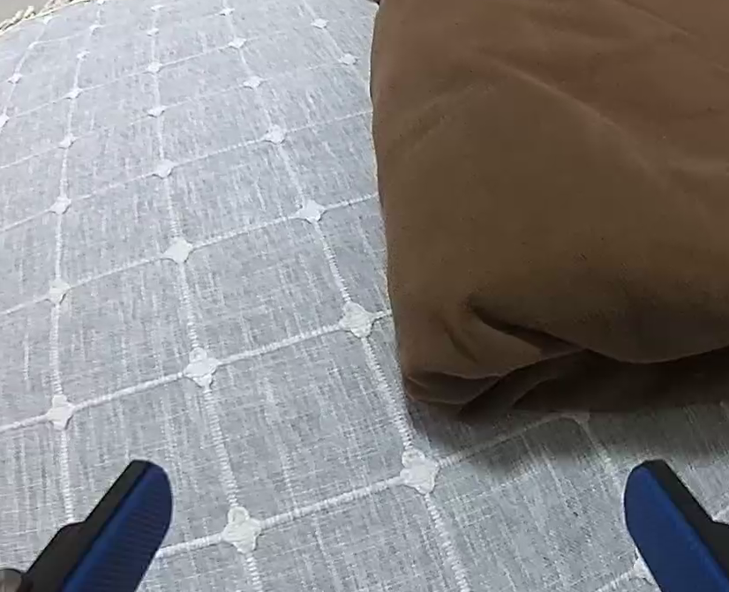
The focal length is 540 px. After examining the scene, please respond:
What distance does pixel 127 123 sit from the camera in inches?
11.36

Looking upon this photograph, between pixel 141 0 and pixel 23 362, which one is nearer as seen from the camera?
pixel 23 362

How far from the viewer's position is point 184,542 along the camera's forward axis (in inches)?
6.19

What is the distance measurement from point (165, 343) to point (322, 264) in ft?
0.233

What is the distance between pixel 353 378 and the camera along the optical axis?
193 mm

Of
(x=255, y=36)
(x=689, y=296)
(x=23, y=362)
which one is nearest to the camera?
(x=689, y=296)

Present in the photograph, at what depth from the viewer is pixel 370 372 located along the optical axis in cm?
19.4

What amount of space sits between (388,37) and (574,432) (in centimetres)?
18.4

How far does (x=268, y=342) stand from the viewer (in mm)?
201

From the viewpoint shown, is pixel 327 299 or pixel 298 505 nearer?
pixel 298 505

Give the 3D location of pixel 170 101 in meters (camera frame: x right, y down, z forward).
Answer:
(-0.117, -0.118, 0.299)

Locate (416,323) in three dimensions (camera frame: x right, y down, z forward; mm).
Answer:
(15, 8, 161)

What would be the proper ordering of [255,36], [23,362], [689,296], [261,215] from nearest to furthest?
[689,296] < [23,362] < [261,215] < [255,36]

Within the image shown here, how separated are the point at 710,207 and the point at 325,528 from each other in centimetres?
16.4

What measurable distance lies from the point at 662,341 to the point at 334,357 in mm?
114

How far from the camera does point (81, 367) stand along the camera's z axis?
0.633 feet

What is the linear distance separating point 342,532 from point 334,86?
24.0 cm

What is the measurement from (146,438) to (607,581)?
6.48 inches

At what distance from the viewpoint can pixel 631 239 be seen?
0.148 m

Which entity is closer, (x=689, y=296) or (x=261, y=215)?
(x=689, y=296)

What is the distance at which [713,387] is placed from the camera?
0.183 meters

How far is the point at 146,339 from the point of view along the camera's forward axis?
0.202 metres

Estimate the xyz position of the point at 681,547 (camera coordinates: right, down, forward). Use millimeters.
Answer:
(56, 44, 77)
